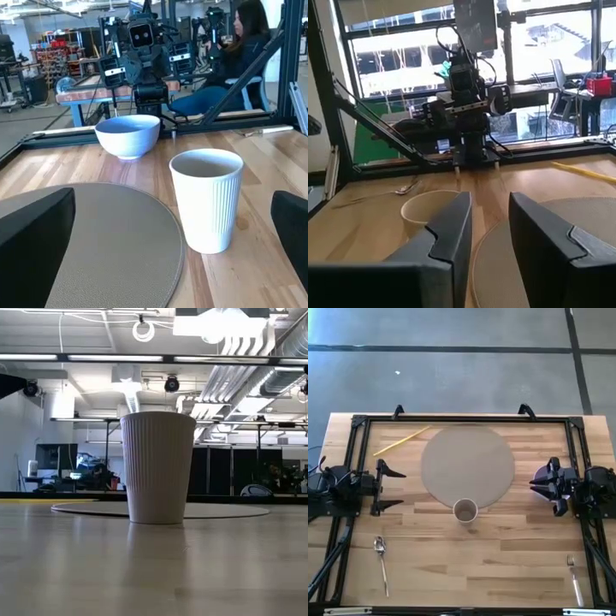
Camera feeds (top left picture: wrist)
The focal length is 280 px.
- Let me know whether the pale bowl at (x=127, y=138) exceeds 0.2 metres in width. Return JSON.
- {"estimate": false}
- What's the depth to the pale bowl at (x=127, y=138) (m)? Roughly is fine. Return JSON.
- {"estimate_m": 0.59}
